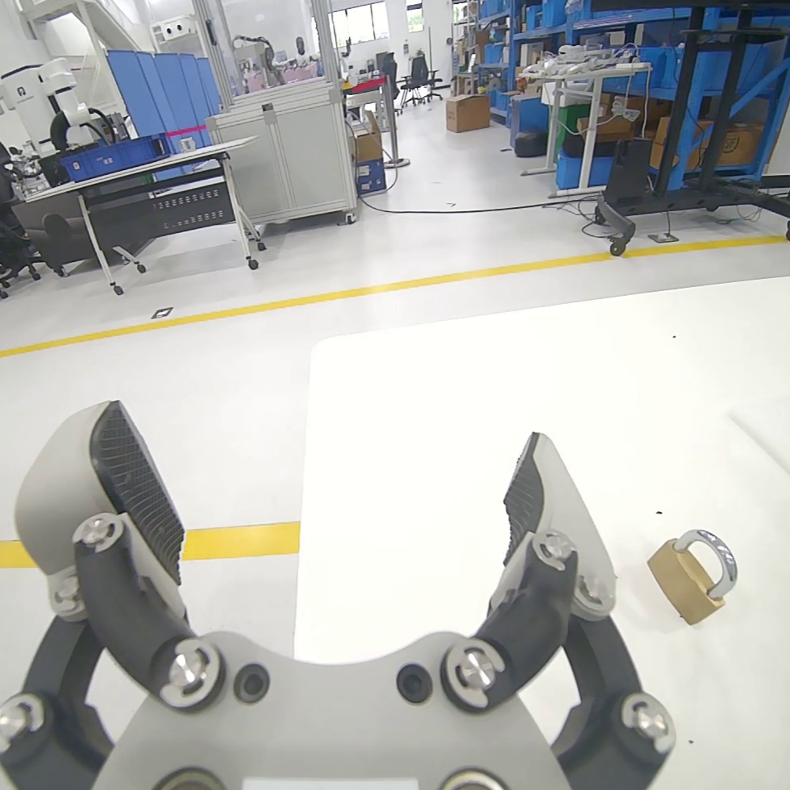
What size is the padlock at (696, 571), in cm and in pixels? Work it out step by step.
Real span ≈ 4.6 cm
Edge pixels: (675, 538), (720, 607)
Span in the image = √((720 − 675)² + (607 − 538)²) = 82 px
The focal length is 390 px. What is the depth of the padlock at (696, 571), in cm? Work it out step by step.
Distance from the camera = focal length × real span ÷ span in the image = 390 × 4.6 ÷ 82 = 21.9 cm
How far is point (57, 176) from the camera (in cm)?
264.3
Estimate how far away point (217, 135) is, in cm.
268.2
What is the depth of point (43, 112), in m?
2.789
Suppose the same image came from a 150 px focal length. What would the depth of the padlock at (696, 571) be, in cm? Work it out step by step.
Distance from the camera = focal length × real span ÷ span in the image = 150 × 4.6 ÷ 82 = 8.4 cm
